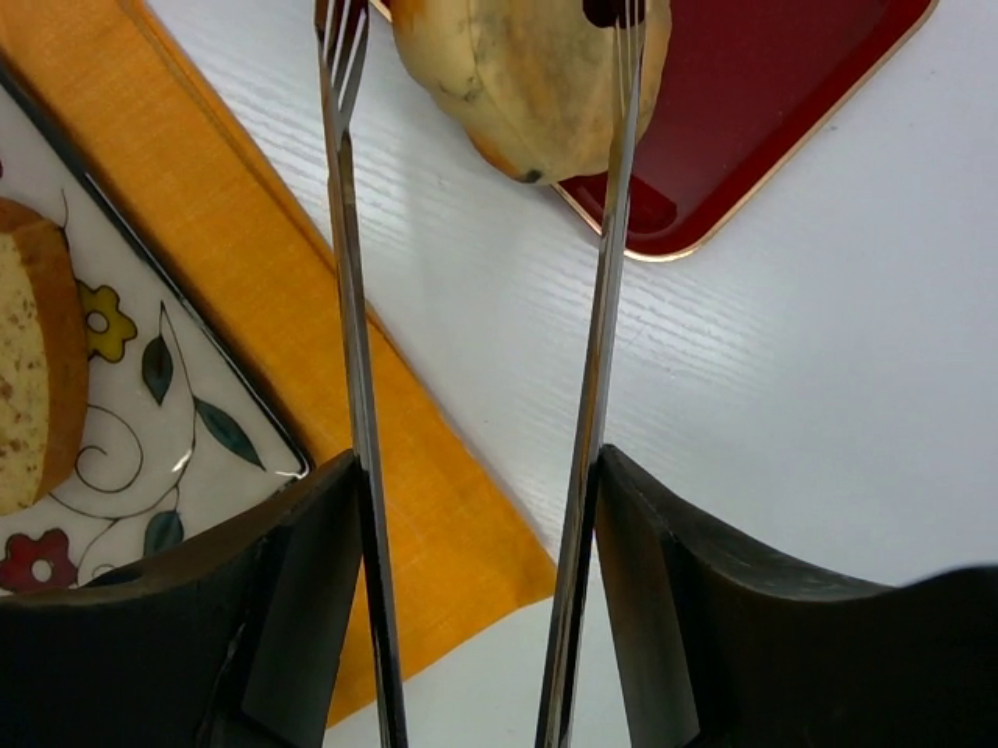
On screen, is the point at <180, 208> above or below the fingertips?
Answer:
Above.
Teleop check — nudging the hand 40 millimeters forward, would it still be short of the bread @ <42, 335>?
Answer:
Yes.
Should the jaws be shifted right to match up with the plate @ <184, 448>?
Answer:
No.
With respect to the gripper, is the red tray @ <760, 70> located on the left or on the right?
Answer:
right
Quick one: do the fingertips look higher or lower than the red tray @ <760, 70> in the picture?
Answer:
Lower.
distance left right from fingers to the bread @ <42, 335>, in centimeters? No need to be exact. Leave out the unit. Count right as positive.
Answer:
-16
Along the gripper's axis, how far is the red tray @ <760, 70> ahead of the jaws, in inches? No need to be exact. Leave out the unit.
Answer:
7
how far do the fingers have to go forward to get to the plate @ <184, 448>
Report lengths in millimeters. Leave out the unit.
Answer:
60
